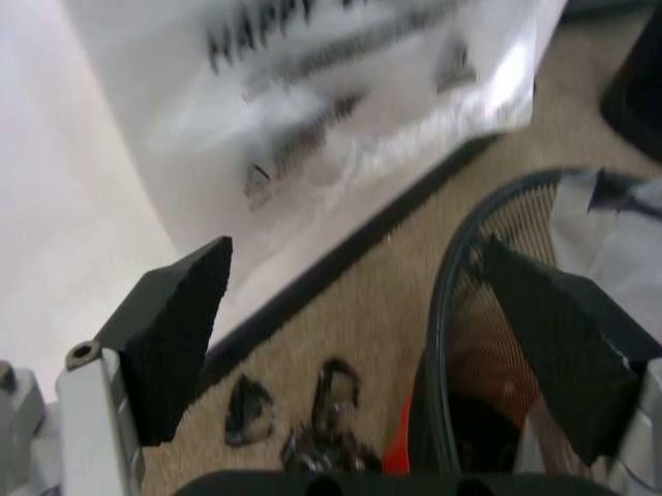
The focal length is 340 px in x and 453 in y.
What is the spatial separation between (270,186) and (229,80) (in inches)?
2.48

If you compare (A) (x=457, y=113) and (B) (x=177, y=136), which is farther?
(A) (x=457, y=113)

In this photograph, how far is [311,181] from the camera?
0.25m

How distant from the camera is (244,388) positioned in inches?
15.54

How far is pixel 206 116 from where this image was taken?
181 millimetres

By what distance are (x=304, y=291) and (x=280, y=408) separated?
0.350ft

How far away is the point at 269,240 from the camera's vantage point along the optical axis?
258mm

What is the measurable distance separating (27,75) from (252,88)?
10.3 centimetres

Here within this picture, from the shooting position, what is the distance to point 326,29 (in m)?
0.20

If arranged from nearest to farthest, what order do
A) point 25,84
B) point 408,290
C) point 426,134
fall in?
1. point 25,84
2. point 426,134
3. point 408,290

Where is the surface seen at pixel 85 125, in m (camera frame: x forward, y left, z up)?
(0.176, 0.129, 0.049)

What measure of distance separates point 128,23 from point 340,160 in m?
0.16

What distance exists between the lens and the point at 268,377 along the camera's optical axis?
0.40 m

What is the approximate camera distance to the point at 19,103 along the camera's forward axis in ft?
0.51

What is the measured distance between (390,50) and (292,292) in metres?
0.23

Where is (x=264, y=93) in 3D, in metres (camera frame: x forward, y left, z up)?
(0.197, 0.038, 0.069)

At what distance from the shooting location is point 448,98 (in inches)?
11.70

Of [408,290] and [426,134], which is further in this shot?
[408,290]

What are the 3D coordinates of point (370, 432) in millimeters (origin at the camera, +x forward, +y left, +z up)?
(402, -51, -165)

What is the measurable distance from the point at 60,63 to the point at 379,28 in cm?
17.9

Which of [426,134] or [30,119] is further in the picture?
[426,134]

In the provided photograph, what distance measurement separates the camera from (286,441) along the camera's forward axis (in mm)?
380

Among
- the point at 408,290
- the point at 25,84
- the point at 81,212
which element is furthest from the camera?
the point at 408,290
